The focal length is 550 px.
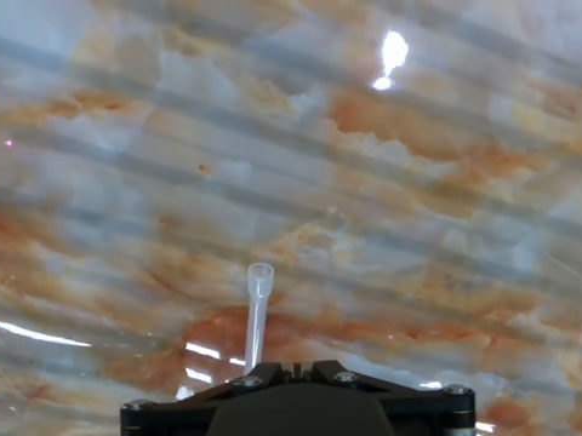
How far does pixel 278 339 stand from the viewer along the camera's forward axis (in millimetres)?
361

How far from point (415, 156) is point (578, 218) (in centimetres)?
11.1

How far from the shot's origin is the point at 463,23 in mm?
266

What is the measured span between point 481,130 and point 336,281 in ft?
0.403

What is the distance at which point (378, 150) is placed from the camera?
0.296 m

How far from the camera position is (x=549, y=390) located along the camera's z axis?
0.395 metres

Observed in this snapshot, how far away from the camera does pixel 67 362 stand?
0.363 m

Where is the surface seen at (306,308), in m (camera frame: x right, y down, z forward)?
(0.010, 0.058, 0.348)

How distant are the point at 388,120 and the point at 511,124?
6.6 centimetres

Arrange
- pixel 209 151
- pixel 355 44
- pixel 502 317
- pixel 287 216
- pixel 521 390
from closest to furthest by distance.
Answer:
pixel 355 44, pixel 209 151, pixel 287 216, pixel 502 317, pixel 521 390

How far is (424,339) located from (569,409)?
0.459ft

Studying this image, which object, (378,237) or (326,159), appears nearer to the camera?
(326,159)

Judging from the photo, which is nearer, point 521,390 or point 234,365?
point 234,365

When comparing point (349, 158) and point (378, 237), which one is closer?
point (349, 158)

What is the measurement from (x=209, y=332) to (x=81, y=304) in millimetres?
80

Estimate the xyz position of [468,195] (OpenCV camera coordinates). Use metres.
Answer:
(0.102, -0.013, 0.312)

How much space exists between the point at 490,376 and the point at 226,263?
207 mm

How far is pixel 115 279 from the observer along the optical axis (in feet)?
1.085

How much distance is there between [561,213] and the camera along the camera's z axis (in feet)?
1.052

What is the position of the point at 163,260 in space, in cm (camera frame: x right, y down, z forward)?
(-7.6, 2.6, 32.6)

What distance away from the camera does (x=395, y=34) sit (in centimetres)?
26.7

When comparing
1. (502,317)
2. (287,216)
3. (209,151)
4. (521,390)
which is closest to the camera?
(209,151)

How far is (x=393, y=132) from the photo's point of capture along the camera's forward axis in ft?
0.956
